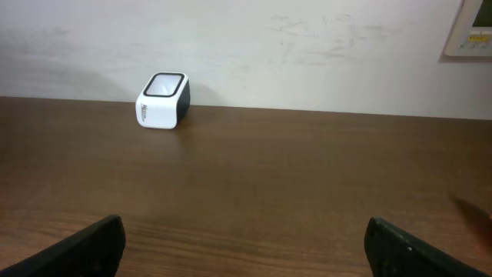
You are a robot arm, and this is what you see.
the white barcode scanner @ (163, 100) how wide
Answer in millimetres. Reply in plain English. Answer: The span of the white barcode scanner @ (163, 100) from edge to edge is 119 mm.
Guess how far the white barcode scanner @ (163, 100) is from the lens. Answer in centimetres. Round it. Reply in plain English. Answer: Seen from the camera, the white barcode scanner @ (163, 100) lies at a depth of 51 cm.
